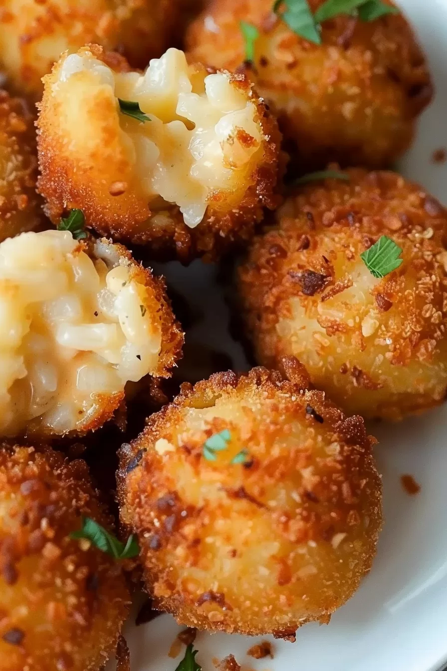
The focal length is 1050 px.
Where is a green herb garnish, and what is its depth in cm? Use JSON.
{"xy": [107, 540], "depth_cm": 17.2}
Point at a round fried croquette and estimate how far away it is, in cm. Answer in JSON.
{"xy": [253, 503], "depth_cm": 16.6}
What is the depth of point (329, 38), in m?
0.199
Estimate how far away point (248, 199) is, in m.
0.186
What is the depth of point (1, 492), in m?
0.169
